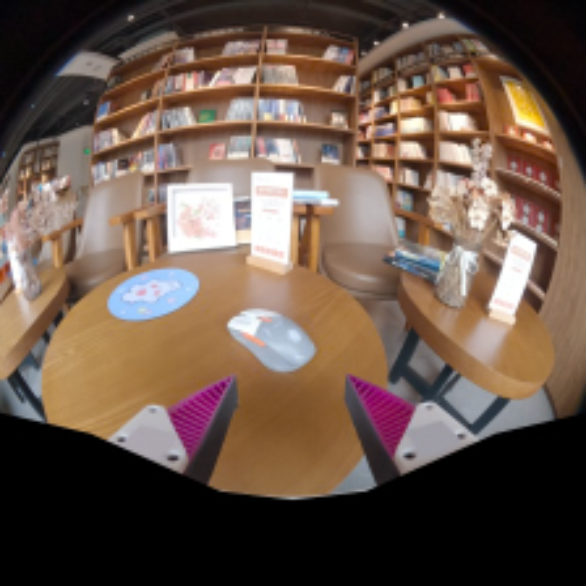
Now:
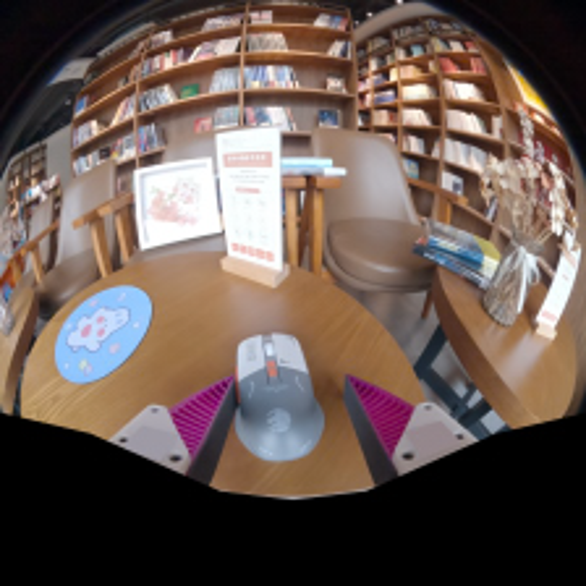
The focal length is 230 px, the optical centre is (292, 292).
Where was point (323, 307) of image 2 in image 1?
[314, 286]
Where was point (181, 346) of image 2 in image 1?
[224, 299]
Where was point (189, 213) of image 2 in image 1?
[211, 227]
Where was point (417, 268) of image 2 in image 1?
[391, 278]
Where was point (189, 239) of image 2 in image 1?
[210, 249]
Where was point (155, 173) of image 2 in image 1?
[185, 191]
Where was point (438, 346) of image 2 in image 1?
[412, 344]
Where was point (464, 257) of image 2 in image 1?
[423, 264]
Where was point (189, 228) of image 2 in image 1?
[210, 240]
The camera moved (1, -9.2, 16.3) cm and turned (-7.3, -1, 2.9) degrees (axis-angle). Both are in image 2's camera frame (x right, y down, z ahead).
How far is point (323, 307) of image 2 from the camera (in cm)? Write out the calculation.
In image 1: (314, 286)
Lens distortion: small
Corrected for the turn = (314, 286) rotated by (7.3, 1, -2.9) degrees = (317, 255)
Shift in y = 255 − 307 = -52 px
Pixels from centre = 255 − 292 = -37 px
Depth = (focal length × move down − pixels from centre × move ahead) / shift = (230 × (-9.2) − (-37) × 16.3) / (-52) = (-2116 − (-603.1)) / (-52) = -1512.9 / (-52) = 29.1 cm
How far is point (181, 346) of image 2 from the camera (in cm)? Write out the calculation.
In image 1: (224, 299)
Lens distortion: too large to triangulate
Estimated depth ≈ 23.2 cm
